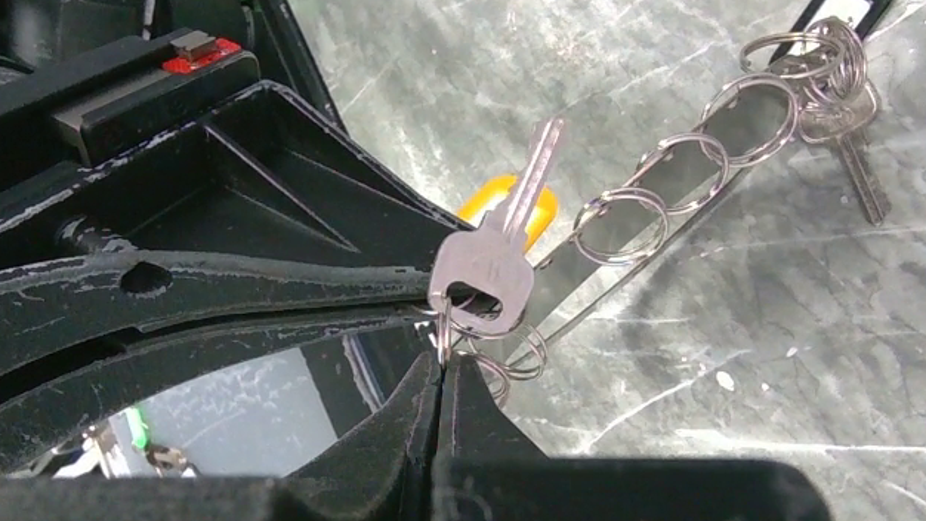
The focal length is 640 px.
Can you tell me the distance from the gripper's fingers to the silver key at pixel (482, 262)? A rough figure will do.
Roughly 1 inch
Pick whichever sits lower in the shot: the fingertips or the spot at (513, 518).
The spot at (513, 518)
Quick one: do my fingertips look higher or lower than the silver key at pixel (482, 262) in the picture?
Lower
